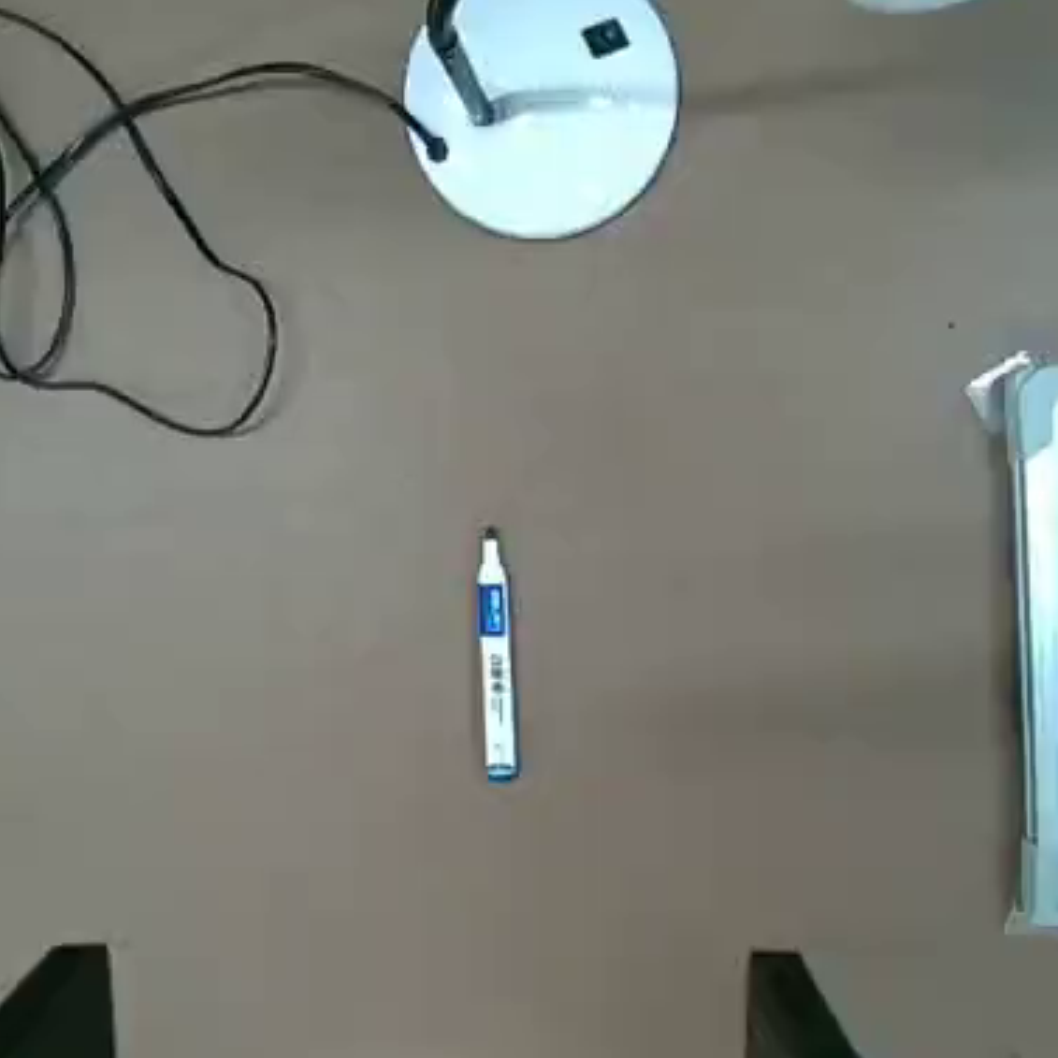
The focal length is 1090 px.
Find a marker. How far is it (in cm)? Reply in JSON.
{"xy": [498, 663], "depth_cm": 58.6}
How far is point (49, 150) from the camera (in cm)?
57.9
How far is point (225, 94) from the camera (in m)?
0.570
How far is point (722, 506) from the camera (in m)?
0.578
